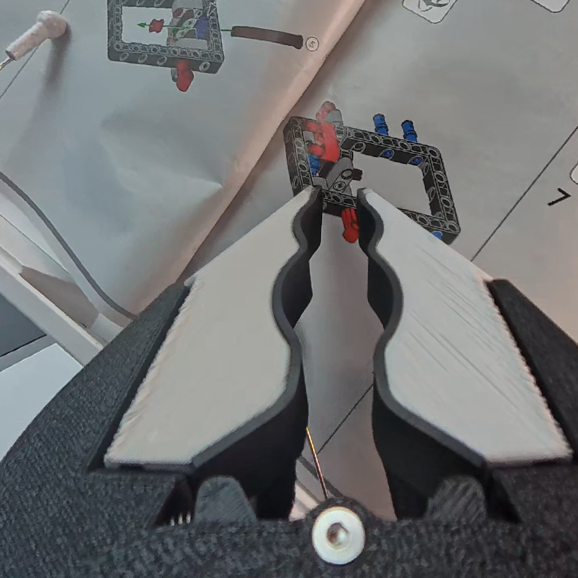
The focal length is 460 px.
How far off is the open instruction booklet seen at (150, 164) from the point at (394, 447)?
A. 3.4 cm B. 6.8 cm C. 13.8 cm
C.

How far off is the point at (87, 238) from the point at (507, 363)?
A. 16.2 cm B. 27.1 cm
A.

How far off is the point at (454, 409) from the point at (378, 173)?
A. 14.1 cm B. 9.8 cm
B.

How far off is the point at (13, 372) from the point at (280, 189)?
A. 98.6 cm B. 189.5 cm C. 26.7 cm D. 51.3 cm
C.

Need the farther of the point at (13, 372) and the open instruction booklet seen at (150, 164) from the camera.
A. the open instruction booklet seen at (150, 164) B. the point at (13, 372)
B.

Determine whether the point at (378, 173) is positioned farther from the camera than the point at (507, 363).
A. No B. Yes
B.

